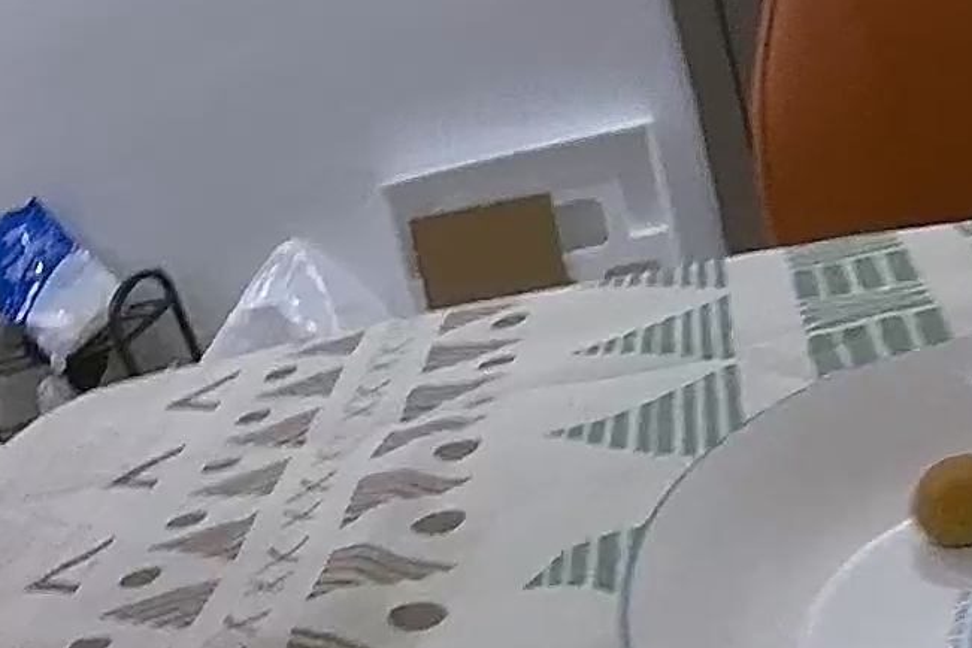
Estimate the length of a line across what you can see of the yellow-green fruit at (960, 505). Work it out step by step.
Physical size ≈ 2.7 cm
Edge pixels: (950, 455), (969, 549)
Size in the image = √((969 − 950)² + (549 − 455)²) = 96 px
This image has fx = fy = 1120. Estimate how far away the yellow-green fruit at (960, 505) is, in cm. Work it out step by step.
Depth = focal length × physical size / size in the image = 1120 × 2.7 / 96 = 31.5 cm
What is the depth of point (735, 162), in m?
1.734
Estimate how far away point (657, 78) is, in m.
1.696
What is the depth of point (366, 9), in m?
1.721
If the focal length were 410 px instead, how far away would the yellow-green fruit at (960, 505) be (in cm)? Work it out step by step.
Depth = focal length × physical size / size in the image = 410 × 2.7 / 96 = 11.5 cm
